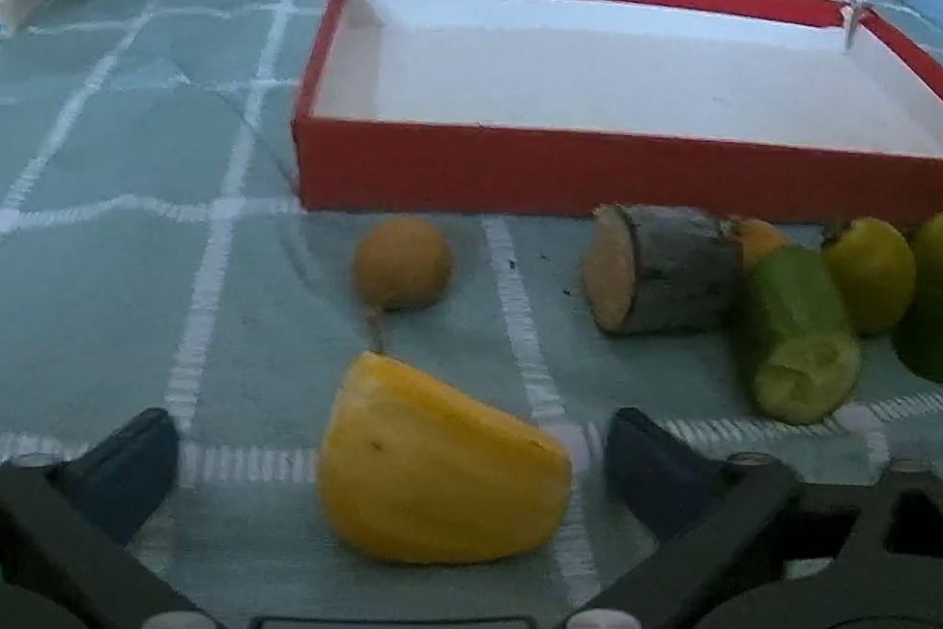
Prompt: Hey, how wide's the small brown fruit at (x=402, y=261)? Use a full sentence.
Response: Side to side, the width of the small brown fruit at (x=402, y=261) is about 2.7 centimeters.

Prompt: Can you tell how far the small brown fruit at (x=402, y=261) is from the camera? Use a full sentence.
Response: The range from the camera to the small brown fruit at (x=402, y=261) is 19.5 centimeters.

